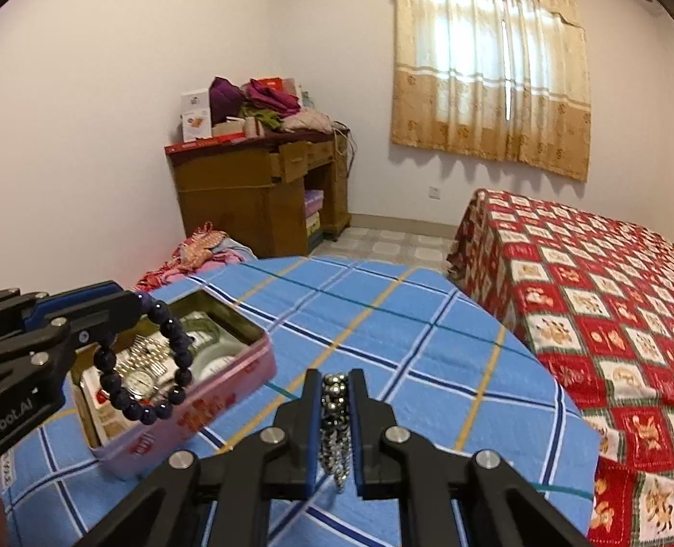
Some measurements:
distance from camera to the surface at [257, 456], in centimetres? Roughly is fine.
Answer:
6 cm
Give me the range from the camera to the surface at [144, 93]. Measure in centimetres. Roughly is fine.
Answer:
97 cm
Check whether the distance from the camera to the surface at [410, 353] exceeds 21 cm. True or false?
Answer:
True
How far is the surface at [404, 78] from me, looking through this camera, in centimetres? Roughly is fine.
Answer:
171 cm
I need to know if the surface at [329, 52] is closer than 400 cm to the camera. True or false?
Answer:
True
